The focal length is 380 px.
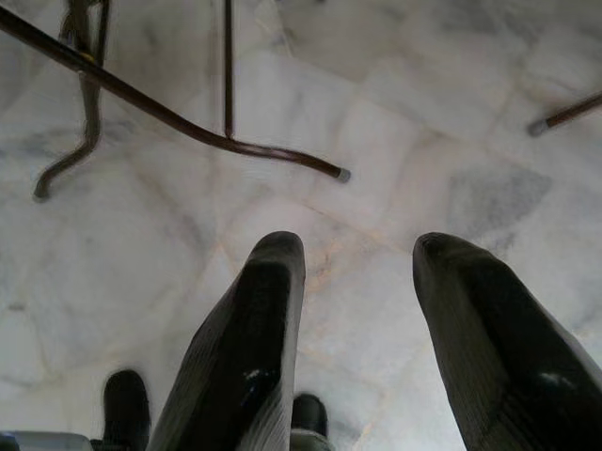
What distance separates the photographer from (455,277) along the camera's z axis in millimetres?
73

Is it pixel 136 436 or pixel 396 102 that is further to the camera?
pixel 396 102

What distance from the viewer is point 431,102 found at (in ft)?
2.684

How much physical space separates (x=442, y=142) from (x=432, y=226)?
0.191 m

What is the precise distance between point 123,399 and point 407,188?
24.95 inches

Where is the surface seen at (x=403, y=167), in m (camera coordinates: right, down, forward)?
(0.203, -0.107, 0.754)

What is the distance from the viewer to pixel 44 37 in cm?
42.7

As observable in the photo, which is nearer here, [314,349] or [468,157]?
[314,349]

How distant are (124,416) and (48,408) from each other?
173 millimetres

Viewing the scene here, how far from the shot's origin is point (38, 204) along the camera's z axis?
82.8cm

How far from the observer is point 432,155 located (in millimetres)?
761

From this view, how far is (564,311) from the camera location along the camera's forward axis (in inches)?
25.01

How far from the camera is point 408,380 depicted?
622mm

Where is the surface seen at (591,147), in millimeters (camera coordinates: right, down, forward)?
(571, -145, 744)

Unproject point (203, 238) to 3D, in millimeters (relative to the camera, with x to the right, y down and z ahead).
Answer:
(-195, 34, 744)

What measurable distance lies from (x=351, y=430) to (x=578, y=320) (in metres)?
0.421

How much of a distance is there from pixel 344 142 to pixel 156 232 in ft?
1.401

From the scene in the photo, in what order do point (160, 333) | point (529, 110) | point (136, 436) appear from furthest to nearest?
point (529, 110) → point (160, 333) → point (136, 436)

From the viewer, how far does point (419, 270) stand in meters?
0.098

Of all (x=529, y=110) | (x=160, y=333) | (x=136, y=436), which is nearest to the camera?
(x=136, y=436)

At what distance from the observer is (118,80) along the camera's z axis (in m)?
0.503

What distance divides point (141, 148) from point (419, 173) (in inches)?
23.64
